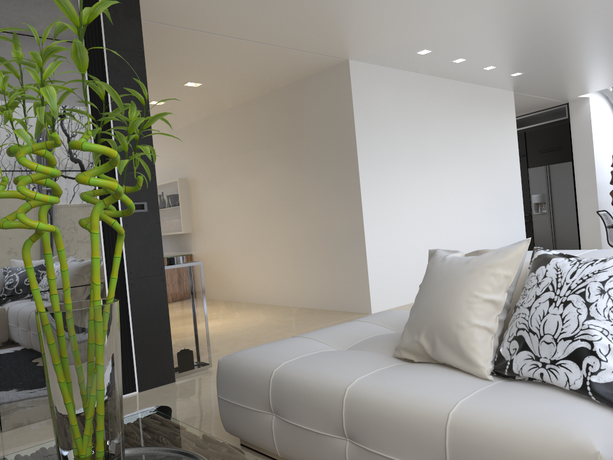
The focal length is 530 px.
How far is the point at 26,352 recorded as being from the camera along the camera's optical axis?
3332 mm

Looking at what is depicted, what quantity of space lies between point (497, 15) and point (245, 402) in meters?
4.37

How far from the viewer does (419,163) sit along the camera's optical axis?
6.80m

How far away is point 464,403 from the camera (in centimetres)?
171

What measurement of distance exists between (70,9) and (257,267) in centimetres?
648

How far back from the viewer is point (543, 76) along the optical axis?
768 centimetres

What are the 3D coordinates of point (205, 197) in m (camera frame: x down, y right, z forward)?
(-0.53, -1.64, 8.59)

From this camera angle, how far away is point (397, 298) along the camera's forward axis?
6.38 m

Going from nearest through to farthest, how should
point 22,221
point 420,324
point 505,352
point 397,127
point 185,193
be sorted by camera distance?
point 22,221
point 505,352
point 420,324
point 397,127
point 185,193

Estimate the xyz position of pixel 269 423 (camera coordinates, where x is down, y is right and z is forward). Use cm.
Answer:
(87, -17, 238)

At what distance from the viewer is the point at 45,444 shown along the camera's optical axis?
1.83 meters

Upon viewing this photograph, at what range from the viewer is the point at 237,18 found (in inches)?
179

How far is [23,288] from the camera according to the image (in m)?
3.34

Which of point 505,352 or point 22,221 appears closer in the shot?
point 22,221

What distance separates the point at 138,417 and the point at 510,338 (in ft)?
4.64

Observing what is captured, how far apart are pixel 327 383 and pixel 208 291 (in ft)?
22.5

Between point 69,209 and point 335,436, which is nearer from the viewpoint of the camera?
point 335,436

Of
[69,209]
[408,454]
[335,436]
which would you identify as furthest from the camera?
[69,209]

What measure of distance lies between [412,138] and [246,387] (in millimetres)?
4924

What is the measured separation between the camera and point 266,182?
7.35m

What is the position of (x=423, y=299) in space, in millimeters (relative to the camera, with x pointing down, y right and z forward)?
(290, 491, 2225)

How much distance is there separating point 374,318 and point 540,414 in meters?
1.66
